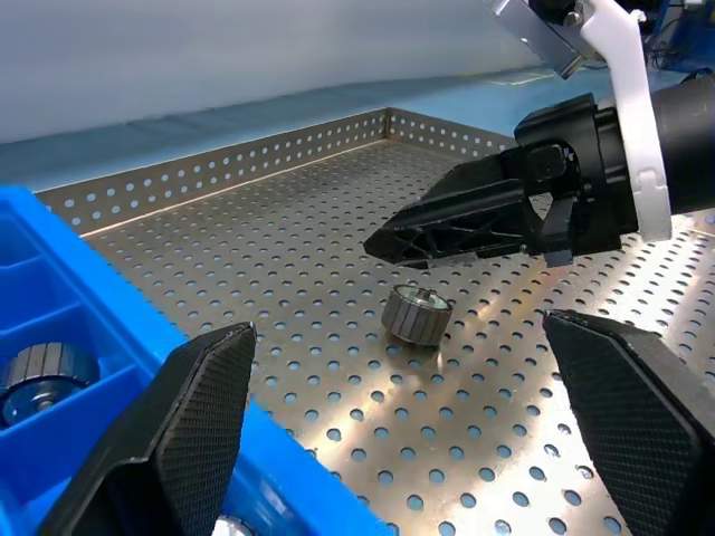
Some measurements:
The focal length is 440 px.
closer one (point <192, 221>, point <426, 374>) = Point <426, 374>.
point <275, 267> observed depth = 0.300 metres.
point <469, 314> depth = 0.271 metres.
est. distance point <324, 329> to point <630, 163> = 0.167 metres.
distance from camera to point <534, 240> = 0.172 metres.
